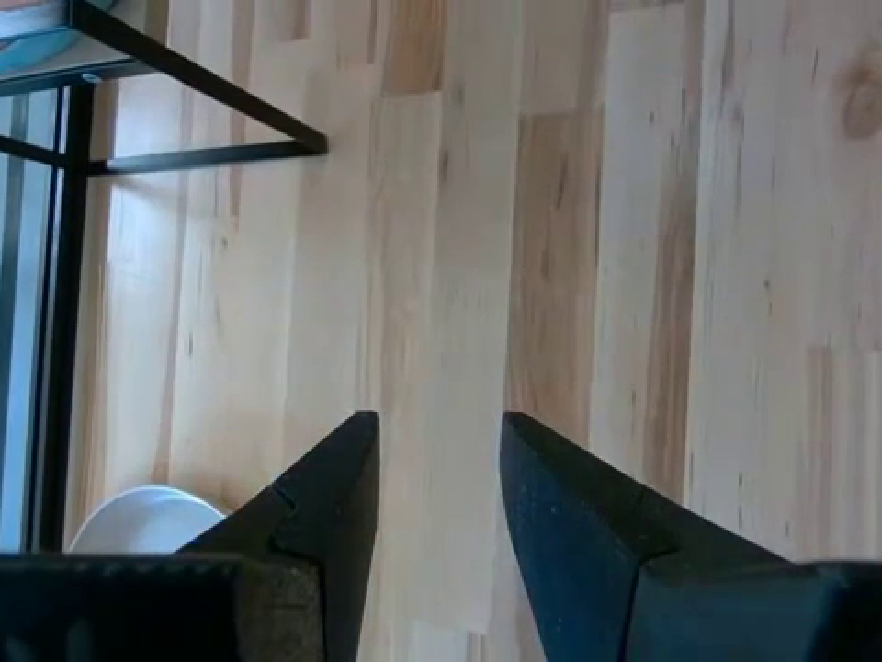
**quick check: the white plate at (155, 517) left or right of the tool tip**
Left

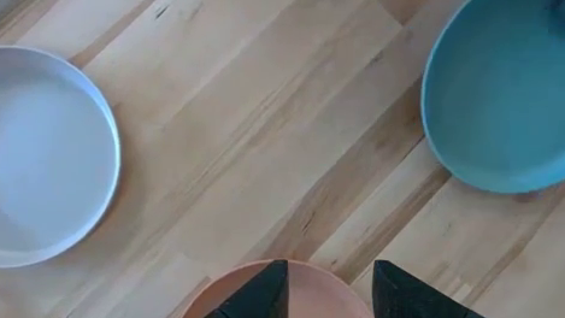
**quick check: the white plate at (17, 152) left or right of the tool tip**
Left

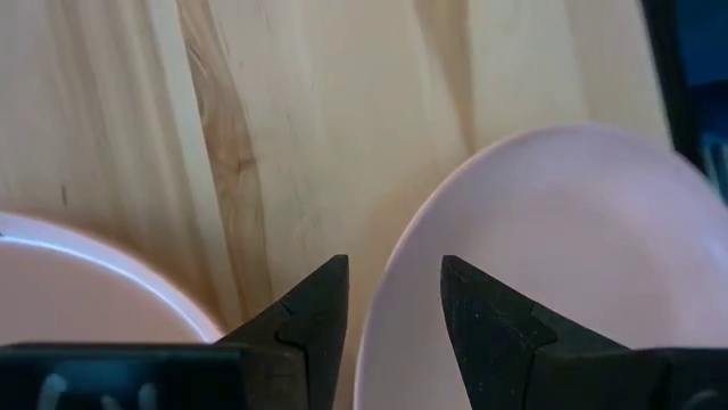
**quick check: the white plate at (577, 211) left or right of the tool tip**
Right

